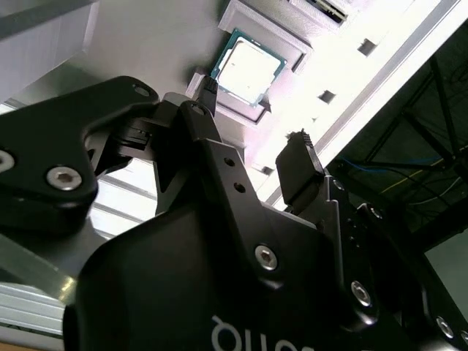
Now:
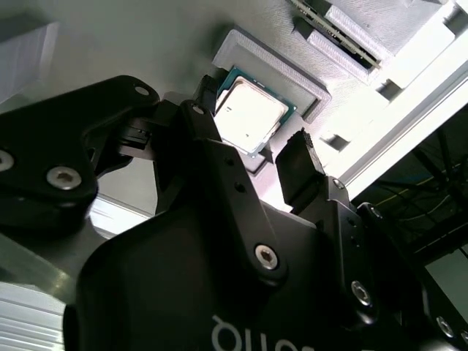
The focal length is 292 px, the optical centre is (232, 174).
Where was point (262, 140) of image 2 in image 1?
[260, 91]
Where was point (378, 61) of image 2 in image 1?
[346, 16]
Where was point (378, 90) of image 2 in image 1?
[358, 48]
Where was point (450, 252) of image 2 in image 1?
[460, 232]
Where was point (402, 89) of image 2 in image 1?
[376, 45]
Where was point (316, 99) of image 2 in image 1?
[302, 53]
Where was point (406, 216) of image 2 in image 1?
[417, 199]
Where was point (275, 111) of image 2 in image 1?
[270, 65]
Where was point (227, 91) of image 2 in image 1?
[231, 50]
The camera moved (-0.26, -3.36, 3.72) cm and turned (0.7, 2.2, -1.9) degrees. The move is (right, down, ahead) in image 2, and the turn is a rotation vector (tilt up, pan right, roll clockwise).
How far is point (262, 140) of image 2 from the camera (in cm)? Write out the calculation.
Same point in image 1: (260, 91)
Lens distortion: small
Without the rotation = (260, 91) rotated by (-0.7, -2.2, 1.9) degrees = (251, 96)
Disparity in y = 96 - 140 = -44 px
Pixels from centre = 96 - 174 = -78 px
Depth = (focal length · move down - pixels from centre · move ahead) / disparity = (292 · (-3.36) - (-78) · 3.72) / (-44) = (-981.12 - (-290.16)) / (-44) = -690.96 / (-44) = 15.7 cm
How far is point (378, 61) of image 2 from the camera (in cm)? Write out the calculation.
Same point in image 1: (346, 16)
Lens distortion: small
Without the rotation = (346, 16) rotated by (-0.7, -2.2, 1.9) degrees = (338, 26)
Disparity in x = 338 - 378 = -40 px
Pixels from centre = 338 - 232 = 106 px
Depth = (focal length · move right - pixels from centre · move ahead) / disparity = (292 · (-0.26) - 106 · 3.72) / (-40) = (-75.92 - 394.32) / (-40) = -470.24 / (-40) = 11.8 cm
